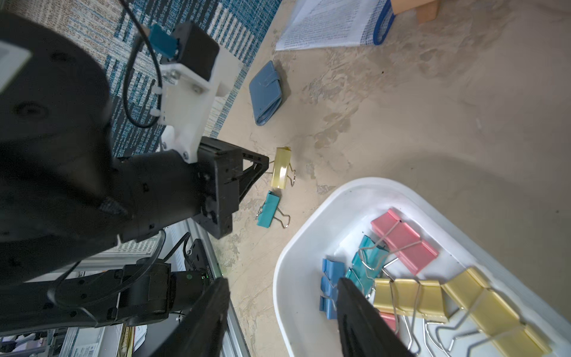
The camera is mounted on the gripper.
Is it accurate to tell a viewer of this photo that the teal binder clip at (268, 208) sits on the left side of the pink clip at (419, 254)?
Answer: yes
Would the teal binder clip at (268, 208) need a longer hook than the pink clip at (419, 254) to pull it in to the camera?
Answer: yes
If the pink clip at (419, 254) and the teal binder clip at (268, 208) were swept rightward together in the camera's view, which of the teal binder clip at (268, 208) or the pink clip at (419, 254) would be at the back, liable to be bumped from behind?
Answer: the teal binder clip
